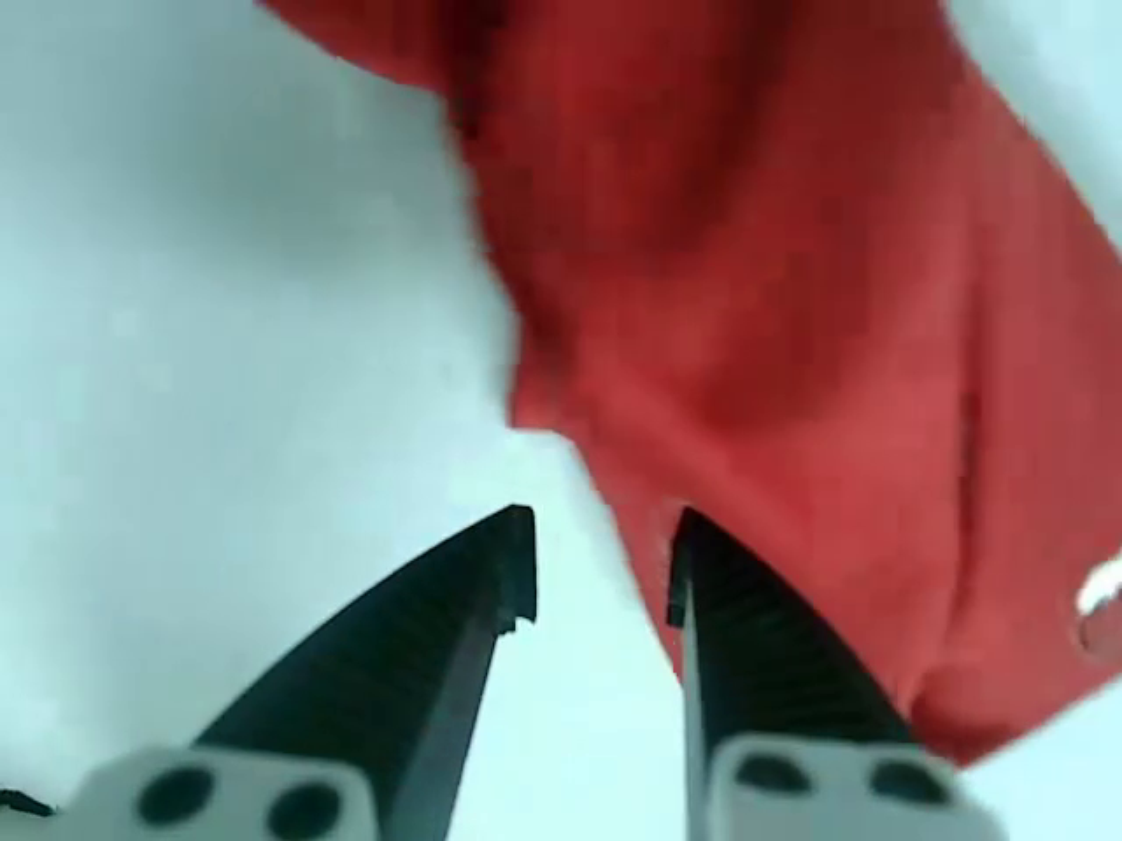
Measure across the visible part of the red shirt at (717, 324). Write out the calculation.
Actual size ≈ 10.6 cm
Opposite edges: (541, 428), (1035, 138)
Size in the image = √((1035 − 541)² + (428 − 138)²) = 573 px
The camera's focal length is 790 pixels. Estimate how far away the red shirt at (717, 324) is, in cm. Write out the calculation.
Depth = focal length × actual size ÷ size in the image = 790 × 10.6 ÷ 573 = 14.6 cm
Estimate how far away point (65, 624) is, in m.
0.194
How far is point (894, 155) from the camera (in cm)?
14.1
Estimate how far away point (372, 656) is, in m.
0.096
